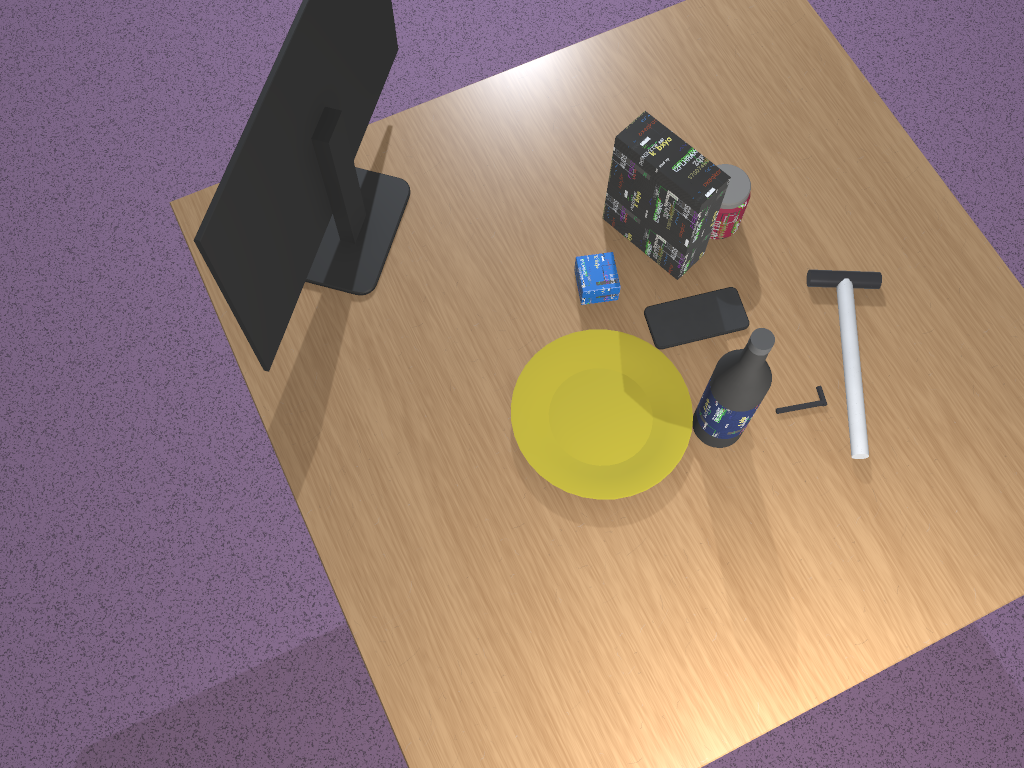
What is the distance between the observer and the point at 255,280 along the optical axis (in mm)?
1368

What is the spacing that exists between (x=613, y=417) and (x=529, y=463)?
0.490ft

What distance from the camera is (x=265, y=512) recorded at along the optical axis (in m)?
2.278

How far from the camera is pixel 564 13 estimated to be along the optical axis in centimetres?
280.0

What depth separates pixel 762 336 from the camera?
1299mm

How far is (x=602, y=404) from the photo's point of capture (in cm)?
158.2

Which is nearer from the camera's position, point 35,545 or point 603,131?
point 603,131

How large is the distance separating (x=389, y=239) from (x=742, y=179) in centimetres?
55.7

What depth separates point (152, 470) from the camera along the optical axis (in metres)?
2.312

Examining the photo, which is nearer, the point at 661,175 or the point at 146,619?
the point at 661,175

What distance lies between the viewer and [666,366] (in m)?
1.589

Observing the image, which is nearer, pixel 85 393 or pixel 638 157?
pixel 638 157

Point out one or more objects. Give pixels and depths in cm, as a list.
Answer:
- bottle (734, 391): 138.2 cm
- monitor (307, 175): 145.9 cm

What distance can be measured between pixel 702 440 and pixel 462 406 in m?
0.360

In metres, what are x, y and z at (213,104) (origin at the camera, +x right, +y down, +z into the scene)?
(-0.757, -0.709, 2.683)

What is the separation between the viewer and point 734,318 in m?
1.633

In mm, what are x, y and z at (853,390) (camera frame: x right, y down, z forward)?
(507, 10, 1571)

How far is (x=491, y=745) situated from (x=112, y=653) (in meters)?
1.100
